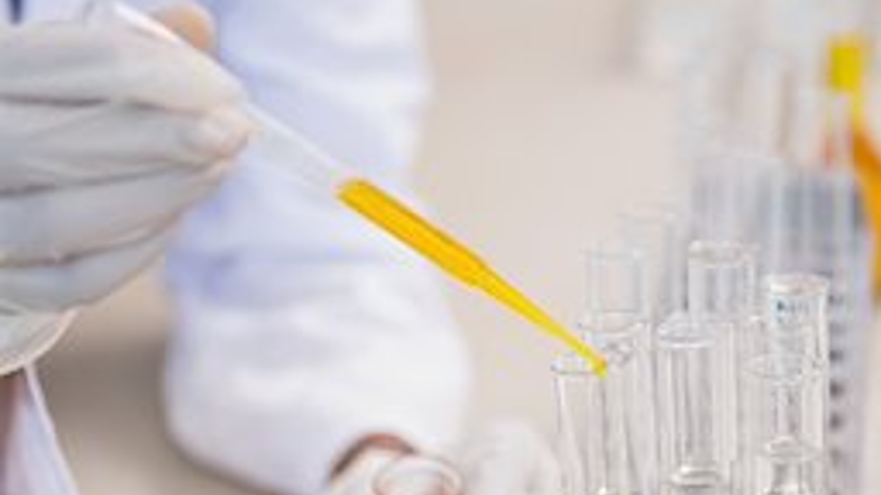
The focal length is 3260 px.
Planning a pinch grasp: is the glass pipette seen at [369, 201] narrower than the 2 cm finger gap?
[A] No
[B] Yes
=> B
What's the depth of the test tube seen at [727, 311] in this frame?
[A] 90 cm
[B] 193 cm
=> A
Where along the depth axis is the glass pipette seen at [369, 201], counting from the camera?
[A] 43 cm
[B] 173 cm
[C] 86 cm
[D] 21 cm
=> C
